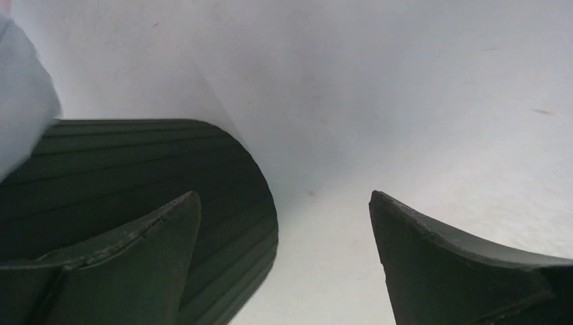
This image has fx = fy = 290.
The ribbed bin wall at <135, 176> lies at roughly 0.162 meters from the camera.
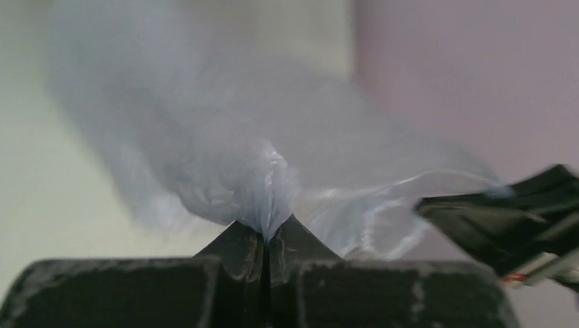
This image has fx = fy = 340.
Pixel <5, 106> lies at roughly 0.303 meters from the camera.
